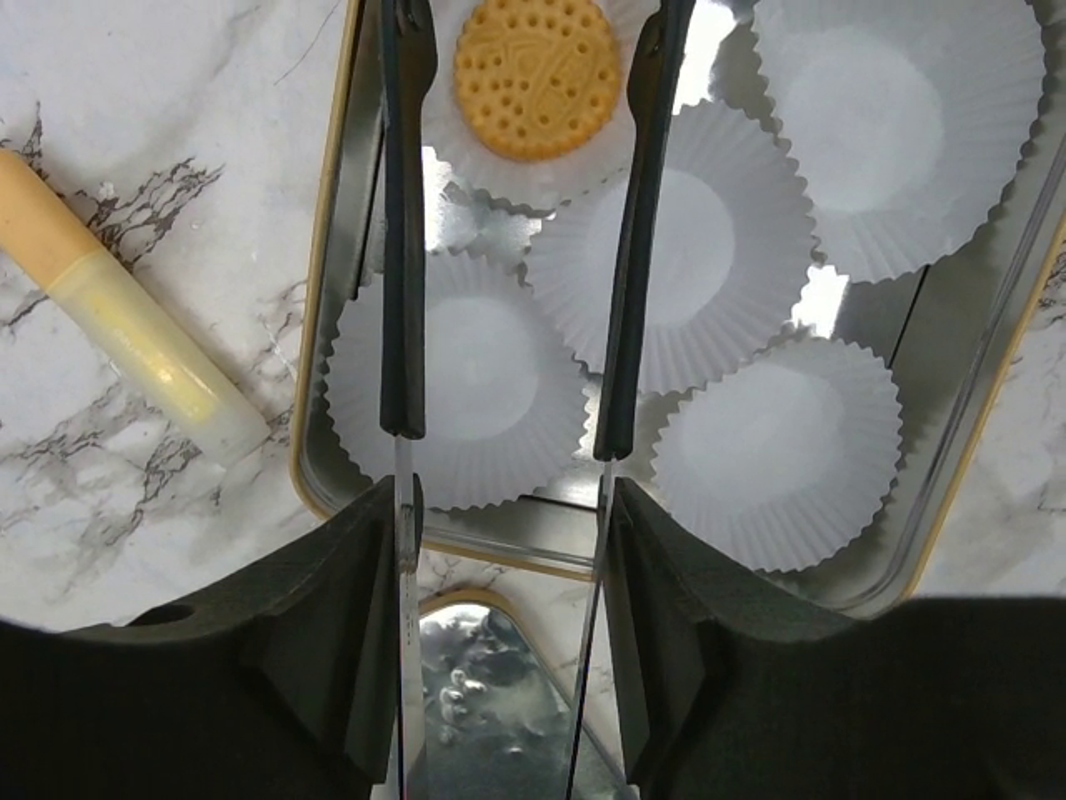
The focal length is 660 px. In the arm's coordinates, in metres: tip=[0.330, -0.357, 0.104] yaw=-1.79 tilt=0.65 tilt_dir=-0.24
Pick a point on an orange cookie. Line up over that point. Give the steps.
Orange cookie: at (538, 75)
Spot straight below the gripper: (515, 414)
Error right in the picture ≈ 0.008 m
Error up in the picture ≈ 0.103 m
Picture right, in the arm's axes = (cos(yaw), sin(yaw)) = (cos(-1.79), sin(-1.79)) = (-0.217, -0.976)
Picture up, in the arm's axes = (-sin(yaw), cos(yaw)) = (0.976, -0.217)
Move = error right × picture right + error up × picture up = 0.008 × (-0.217, -0.976) + 0.103 × (0.976, -0.217) = (0.099, -0.030) m
New position = tip + move = (0.330, -0.357) + (0.099, -0.030) = (0.429, -0.387) m
Length of the move = √(0.099² + (-0.030)²) = 0.103 m
Lined up to begin with (within 0.02 m)? 0.103 ≥ 0.02, so no
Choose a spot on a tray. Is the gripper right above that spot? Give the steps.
Tray: at (945, 325)
Spot straight below the gripper: (515, 414)
Error right in the picture ≈ 0.131 m
Error up in the picture ≈ 0.032 m
Picture right, in the arm's axes = (cos(yaw), sin(yaw)) = (cos(-1.79), sin(-1.79)) = (-0.217, -0.976)
Picture up, in the arm's axes = (-sin(yaw), cos(yaw)) = (0.976, -0.217)
Move = error right × picture right + error up × picture up = 0.131 × (-0.217, -0.976) + 0.032 × (0.976, -0.217) = (0.003, -0.135) m
New position = tip + move = (0.330, -0.357) + (0.003, -0.135) = (0.333, -0.492) m
Length of the move = √(0.003² + (-0.135)²) = 0.135 m
Lined up (within 0.02 m)? 0.135 ≥ 0.02, so no
